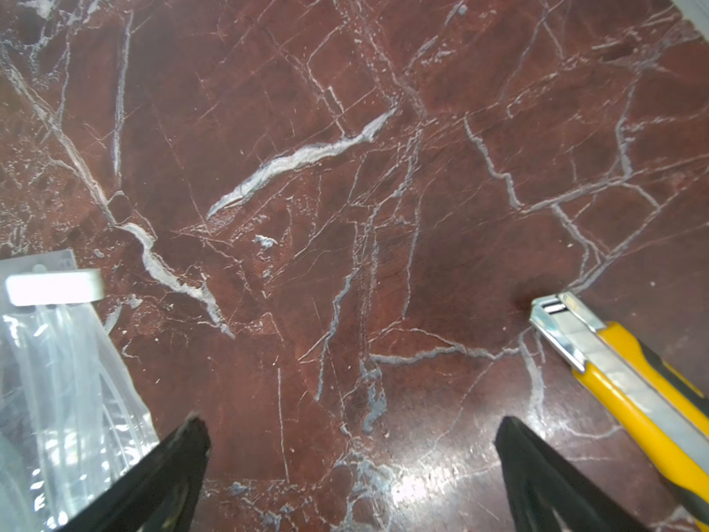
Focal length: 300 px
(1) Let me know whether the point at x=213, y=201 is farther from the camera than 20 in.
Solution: No
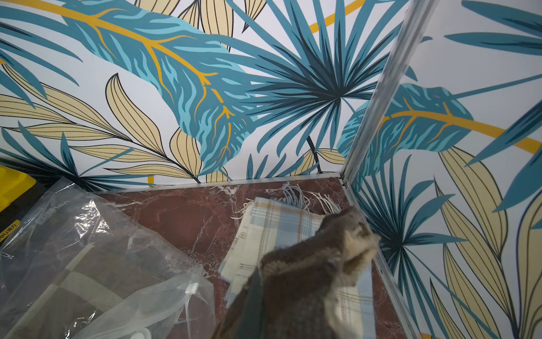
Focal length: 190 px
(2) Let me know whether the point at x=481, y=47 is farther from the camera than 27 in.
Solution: No
